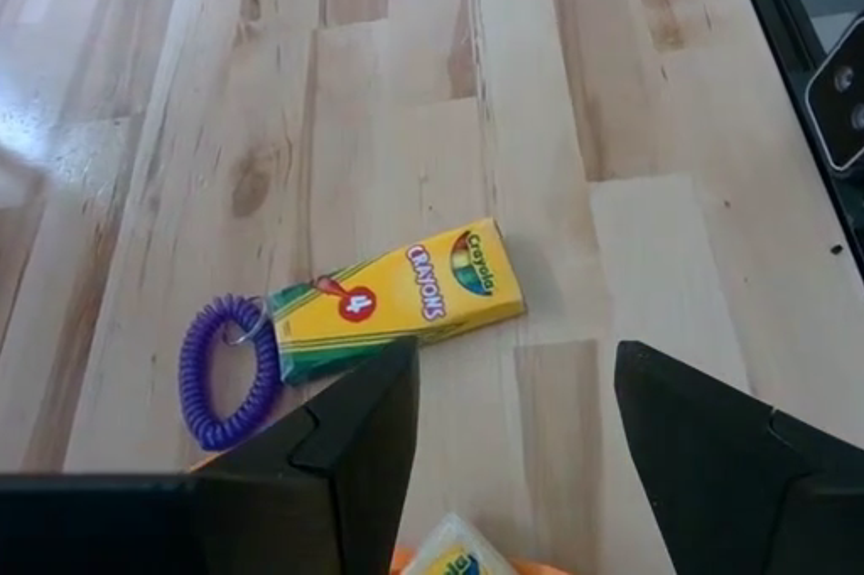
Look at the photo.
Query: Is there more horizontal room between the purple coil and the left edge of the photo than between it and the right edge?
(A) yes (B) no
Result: (B)
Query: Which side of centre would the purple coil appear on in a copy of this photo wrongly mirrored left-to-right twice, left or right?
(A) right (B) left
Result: (B)
